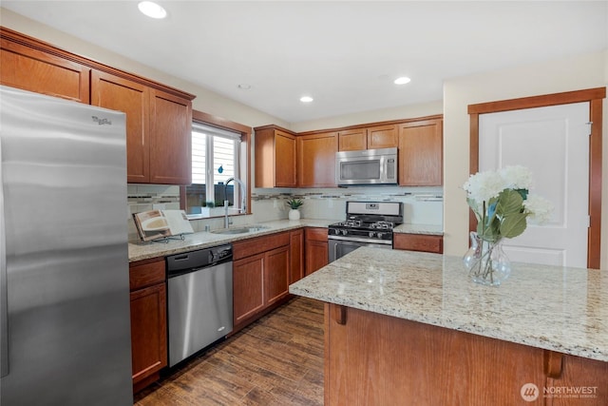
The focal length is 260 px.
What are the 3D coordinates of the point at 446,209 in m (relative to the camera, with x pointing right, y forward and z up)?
(1.44, 2.66, -0.07)

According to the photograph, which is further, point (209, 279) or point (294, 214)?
point (294, 214)

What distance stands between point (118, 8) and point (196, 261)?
172 centimetres

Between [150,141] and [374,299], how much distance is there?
2.02 m

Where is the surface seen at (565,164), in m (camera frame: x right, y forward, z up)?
(2.21, 2.22, 0.33)

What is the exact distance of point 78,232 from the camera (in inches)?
50.8

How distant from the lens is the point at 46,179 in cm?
119

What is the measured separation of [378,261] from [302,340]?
1.32 metres

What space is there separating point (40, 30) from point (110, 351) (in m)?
2.09

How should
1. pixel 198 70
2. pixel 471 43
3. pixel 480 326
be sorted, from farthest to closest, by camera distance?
pixel 198 70, pixel 471 43, pixel 480 326

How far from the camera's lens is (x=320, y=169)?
384cm

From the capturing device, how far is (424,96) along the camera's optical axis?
3.11 m

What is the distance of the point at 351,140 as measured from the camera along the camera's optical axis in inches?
142

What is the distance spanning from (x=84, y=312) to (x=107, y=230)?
0.41m

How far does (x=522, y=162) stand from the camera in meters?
2.36

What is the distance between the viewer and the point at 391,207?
3.55 metres

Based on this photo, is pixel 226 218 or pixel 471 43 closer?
pixel 471 43

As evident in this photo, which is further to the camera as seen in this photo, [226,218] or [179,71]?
[226,218]

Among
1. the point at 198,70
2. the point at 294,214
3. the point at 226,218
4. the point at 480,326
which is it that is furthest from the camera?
the point at 294,214

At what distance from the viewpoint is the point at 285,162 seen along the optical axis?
3.73 metres

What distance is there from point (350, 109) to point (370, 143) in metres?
0.57

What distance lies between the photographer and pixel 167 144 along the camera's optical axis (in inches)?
86.6

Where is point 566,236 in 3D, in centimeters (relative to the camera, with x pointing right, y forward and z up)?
(224, 224, -28)
